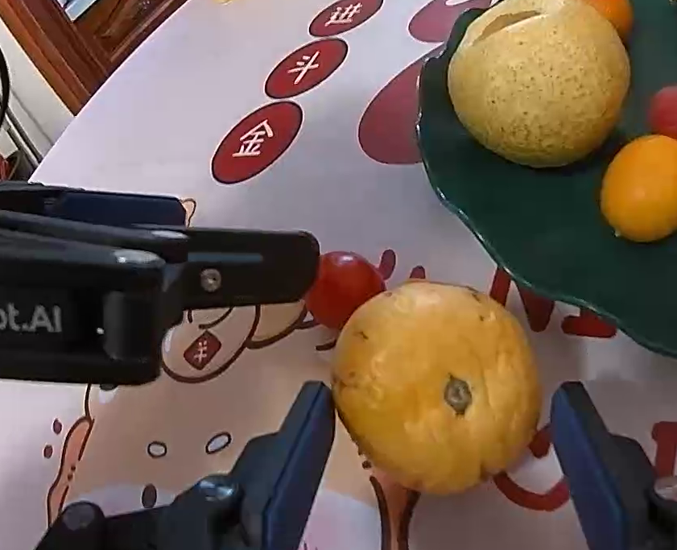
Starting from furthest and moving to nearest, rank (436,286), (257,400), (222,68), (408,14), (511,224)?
(222,68), (408,14), (257,400), (511,224), (436,286)

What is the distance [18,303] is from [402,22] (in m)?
0.292

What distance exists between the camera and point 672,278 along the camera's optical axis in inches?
4.98

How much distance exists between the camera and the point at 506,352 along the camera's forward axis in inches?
4.09

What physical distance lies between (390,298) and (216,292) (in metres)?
0.040

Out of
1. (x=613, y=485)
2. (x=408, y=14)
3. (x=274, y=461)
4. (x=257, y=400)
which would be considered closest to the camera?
(x=613, y=485)

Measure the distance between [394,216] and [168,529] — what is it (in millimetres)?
151

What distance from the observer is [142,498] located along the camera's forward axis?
0.174m

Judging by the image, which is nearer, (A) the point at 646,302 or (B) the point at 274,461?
(B) the point at 274,461

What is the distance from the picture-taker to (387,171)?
21.3 cm

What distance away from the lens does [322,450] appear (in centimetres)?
10.8

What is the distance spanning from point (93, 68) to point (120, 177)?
992 millimetres

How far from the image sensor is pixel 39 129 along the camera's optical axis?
4.157 ft

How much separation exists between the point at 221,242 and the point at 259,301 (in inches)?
0.72

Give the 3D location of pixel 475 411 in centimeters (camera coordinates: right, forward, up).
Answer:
(2.9, 10.0, -2.9)

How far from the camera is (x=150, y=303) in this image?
7.0 cm

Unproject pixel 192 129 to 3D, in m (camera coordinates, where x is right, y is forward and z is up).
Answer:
(-0.101, 0.311, 0.095)

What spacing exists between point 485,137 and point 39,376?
15.0cm

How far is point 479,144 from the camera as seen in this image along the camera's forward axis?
6.92 inches

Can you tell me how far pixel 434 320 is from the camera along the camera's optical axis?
10.6cm

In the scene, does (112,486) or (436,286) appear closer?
(436,286)

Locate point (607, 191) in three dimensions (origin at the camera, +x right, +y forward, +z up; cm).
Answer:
(8.4, 13.6, 2.7)

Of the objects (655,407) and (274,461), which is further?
(655,407)
